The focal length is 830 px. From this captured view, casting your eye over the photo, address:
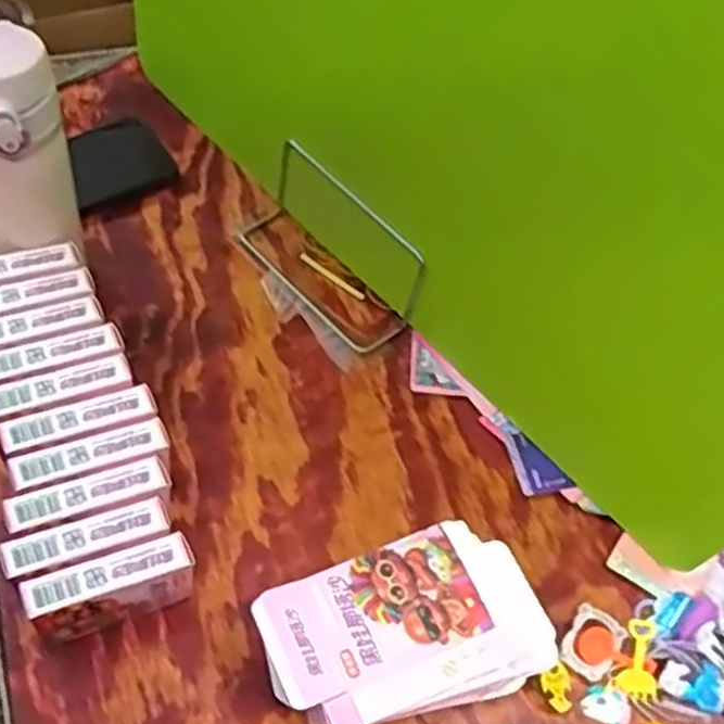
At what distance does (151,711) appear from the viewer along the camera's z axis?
46.1 cm

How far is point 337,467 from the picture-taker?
1.876 feet

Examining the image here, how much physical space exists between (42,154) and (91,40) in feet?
1.02

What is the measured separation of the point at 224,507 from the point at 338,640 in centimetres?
13.5

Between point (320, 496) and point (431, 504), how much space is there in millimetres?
76

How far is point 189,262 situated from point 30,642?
12.45 inches

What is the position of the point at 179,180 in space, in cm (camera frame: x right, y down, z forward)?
(-15.1, -14.9, 69.6)

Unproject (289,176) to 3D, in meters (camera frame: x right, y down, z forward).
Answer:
(-0.057, -0.142, 0.660)

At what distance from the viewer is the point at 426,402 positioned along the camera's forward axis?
0.61m

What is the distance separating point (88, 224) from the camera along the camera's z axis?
25.99 inches

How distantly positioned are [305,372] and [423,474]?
115mm

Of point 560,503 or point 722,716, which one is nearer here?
point 722,716

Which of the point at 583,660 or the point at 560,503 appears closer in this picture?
the point at 583,660

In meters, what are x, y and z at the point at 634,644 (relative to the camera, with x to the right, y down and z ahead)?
(0.166, 0.174, 0.517)

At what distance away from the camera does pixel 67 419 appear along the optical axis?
0.49 metres

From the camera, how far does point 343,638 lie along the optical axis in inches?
17.55

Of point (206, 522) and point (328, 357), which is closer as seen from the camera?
point (206, 522)

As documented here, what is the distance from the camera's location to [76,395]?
19.72 inches

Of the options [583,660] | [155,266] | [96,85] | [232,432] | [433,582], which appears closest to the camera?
[433,582]

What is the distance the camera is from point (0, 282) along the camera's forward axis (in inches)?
21.23

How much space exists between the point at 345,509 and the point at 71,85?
45.6 cm

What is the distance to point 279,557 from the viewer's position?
1.741ft

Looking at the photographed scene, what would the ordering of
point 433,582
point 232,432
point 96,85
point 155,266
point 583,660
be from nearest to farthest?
point 433,582
point 583,660
point 232,432
point 155,266
point 96,85
